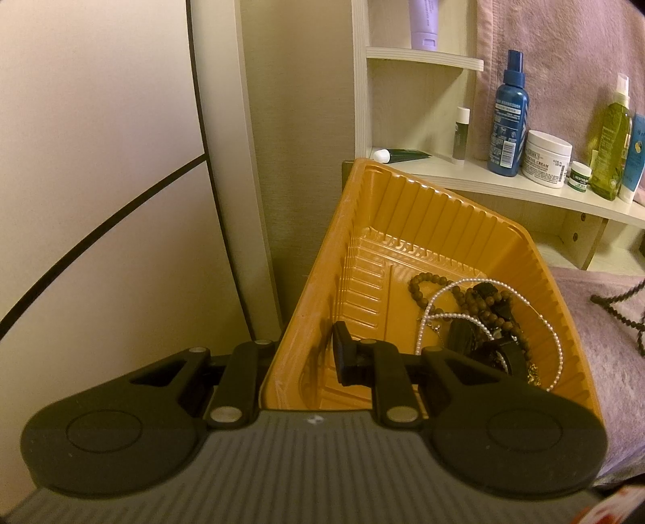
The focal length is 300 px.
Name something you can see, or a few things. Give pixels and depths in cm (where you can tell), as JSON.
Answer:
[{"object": "orange plastic tray", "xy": [403, 209], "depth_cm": 29.5}, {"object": "brown bead bracelet", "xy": [415, 282]}, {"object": "blue spray bottle", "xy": [508, 117], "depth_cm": 25.8}, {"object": "pearl necklace", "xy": [439, 298]}, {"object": "black bead string", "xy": [618, 317]}, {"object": "pink fleece cloth", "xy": [605, 342]}]

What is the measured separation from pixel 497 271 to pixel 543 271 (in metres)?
0.09

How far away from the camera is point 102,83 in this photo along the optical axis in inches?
7.55

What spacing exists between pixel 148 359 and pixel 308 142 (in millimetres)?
358

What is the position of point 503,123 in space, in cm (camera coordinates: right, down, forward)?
(21.1, -15.0, 26.6)

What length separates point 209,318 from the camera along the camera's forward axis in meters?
0.44

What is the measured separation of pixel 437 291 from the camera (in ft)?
0.82

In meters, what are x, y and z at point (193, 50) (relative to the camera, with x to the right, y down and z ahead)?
(-0.160, -0.267, 0.299)

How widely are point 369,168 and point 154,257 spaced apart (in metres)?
0.26

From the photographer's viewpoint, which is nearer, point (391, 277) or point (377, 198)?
point (391, 277)

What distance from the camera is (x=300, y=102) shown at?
0.37 meters

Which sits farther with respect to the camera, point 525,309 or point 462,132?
point 462,132

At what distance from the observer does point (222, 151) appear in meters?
0.39

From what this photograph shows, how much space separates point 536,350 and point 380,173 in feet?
0.71

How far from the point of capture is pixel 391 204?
11.61 inches

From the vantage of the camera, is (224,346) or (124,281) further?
(224,346)

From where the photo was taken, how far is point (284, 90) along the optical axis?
1.198 ft

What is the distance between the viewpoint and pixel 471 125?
0.32 meters
